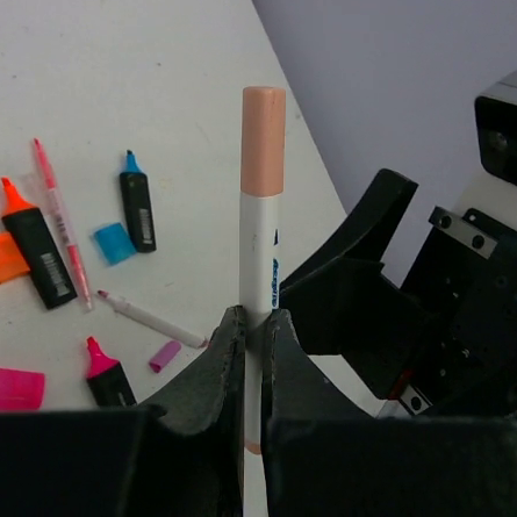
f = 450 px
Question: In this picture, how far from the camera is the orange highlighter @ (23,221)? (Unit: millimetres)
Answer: Its depth is about 320 mm.

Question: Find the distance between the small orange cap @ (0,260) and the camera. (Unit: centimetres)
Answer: It's 30.3 cm away.

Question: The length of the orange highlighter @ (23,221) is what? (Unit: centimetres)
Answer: I'd put the orange highlighter @ (23,221) at 9.9 cm.

